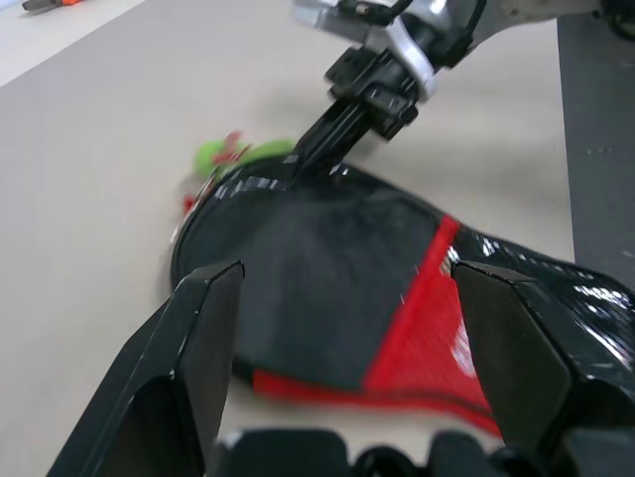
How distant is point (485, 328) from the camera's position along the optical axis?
0.086 metres

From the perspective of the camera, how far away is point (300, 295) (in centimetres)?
23.3

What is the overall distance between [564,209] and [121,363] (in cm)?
30.8

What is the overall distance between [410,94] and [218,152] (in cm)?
16.0

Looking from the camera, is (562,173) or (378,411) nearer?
(378,411)

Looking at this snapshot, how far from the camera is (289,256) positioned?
9.82 inches

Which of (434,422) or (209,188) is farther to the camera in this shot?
(209,188)

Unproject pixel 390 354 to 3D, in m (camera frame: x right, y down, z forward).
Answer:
(0.039, 0.060, 0.208)

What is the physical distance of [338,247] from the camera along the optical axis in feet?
0.830

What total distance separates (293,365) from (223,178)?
5.88 inches

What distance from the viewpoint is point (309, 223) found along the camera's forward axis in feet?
0.867

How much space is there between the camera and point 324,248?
25.3 cm

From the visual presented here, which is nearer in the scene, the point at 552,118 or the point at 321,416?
the point at 321,416

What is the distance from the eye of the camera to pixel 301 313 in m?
0.225

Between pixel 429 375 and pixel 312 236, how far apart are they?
11.1 centimetres

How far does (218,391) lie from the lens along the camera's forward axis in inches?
3.00

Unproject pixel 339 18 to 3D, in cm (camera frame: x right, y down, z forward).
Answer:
(1.6, -15.5, 26.9)
